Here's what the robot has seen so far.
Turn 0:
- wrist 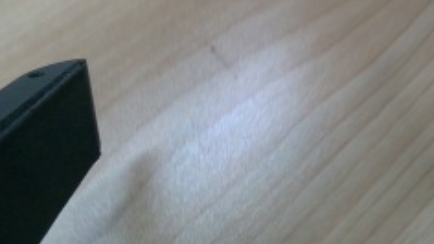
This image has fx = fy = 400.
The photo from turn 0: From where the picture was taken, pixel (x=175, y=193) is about 4.9 inches away.
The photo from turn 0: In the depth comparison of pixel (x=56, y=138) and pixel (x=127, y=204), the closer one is pixel (x=56, y=138).
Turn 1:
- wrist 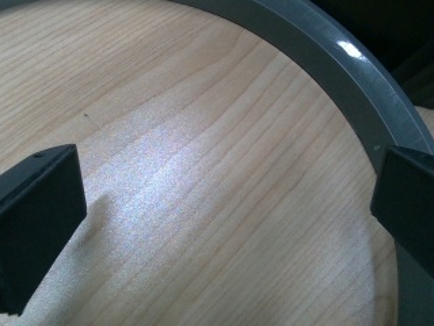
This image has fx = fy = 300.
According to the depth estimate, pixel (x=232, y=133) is 5.2 inches from the camera.
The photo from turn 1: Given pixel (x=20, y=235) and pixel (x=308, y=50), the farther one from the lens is pixel (x=308, y=50).
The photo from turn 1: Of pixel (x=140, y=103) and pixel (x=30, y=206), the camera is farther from pixel (x=140, y=103).
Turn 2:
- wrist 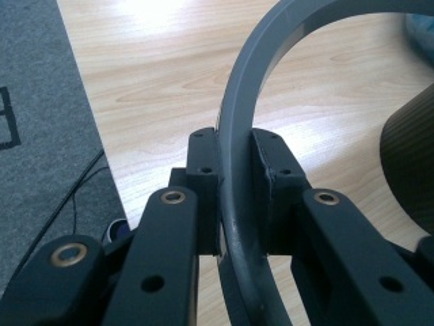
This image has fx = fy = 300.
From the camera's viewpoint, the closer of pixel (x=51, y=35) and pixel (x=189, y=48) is pixel (x=189, y=48).
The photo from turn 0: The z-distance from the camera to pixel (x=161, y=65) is 5.4 inches.
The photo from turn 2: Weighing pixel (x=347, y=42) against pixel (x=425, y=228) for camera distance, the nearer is pixel (x=425, y=228).
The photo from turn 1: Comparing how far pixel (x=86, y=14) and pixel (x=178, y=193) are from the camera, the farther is pixel (x=86, y=14).
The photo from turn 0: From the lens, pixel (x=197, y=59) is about 5.4 inches away.
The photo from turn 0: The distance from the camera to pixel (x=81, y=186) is 5.0 inches.
